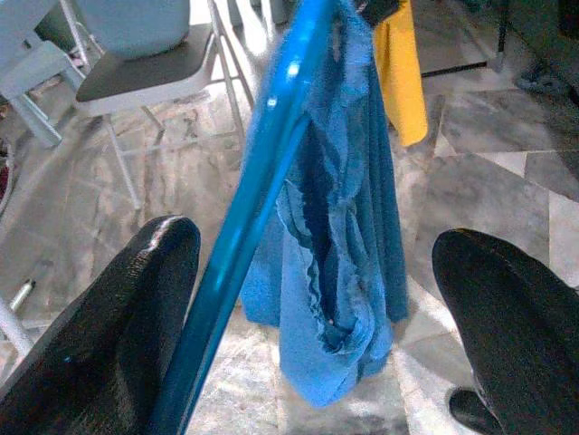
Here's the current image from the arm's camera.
> Let me know whether the point at (244,266) is farther from the camera than 8in.
[A] Yes
[B] No
[B]
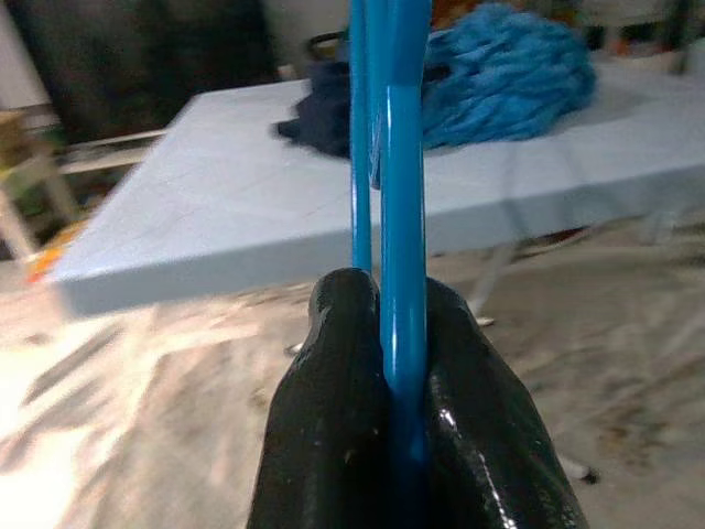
> Let me know whether the point at (143,405) is farther from the camera than 90in.
[A] Yes
[B] No
[B]
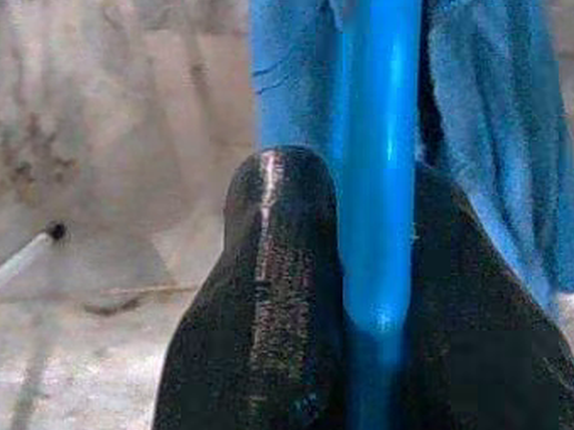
> Let me know whether the point at (308,341) is farther from the camera than 1in.
[A] Yes
[B] No
[A]
